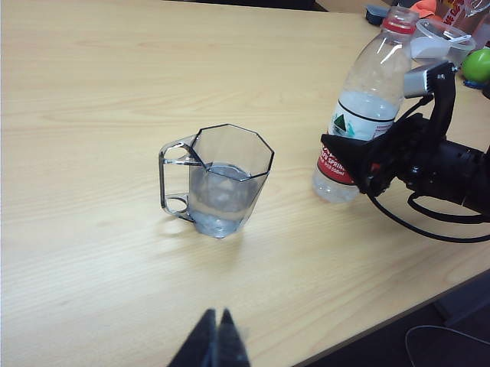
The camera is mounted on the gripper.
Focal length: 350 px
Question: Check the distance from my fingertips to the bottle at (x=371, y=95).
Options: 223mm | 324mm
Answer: 324mm

